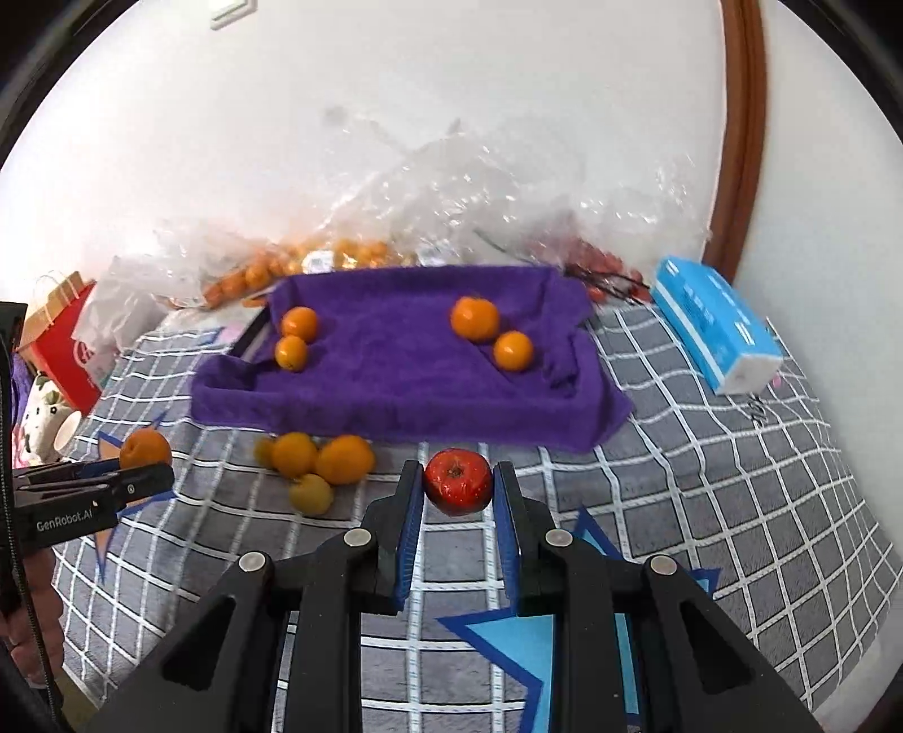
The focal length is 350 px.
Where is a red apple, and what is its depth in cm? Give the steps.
Location: (457, 481)
Opposite edges: (424, 482), (492, 482)
Span in pixels = 492 - 424 = 68 px
Actual span ≈ 2.1 cm
Depth = focal length * actual span / span in pixels = 350 * 2.1 / 68 = 10.8 cm
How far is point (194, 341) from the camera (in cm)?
36.0
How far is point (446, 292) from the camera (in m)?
0.377
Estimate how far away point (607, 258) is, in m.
0.401
